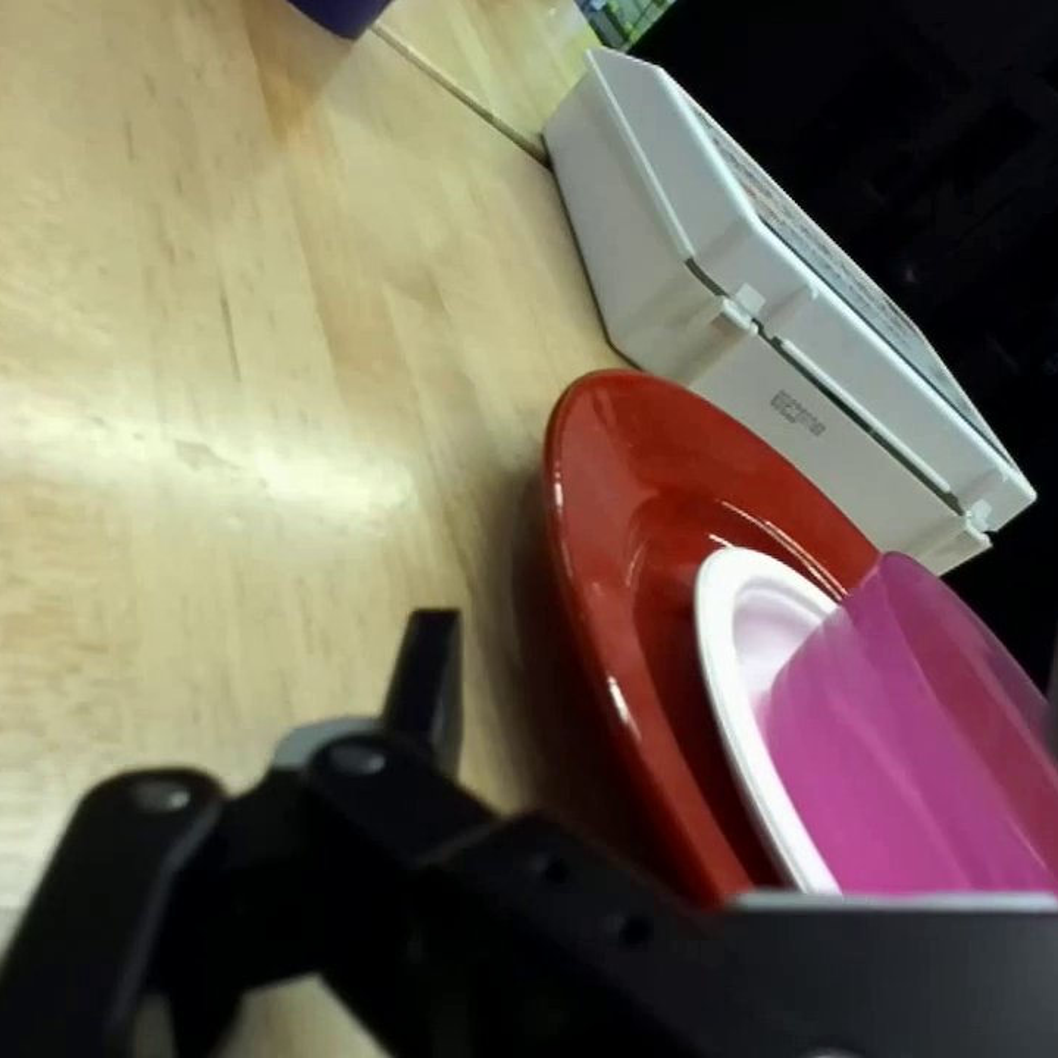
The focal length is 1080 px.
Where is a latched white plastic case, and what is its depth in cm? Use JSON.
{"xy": [795, 310], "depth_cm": 38.3}
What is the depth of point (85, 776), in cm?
12.5
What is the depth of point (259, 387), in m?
0.204
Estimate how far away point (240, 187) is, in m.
0.249
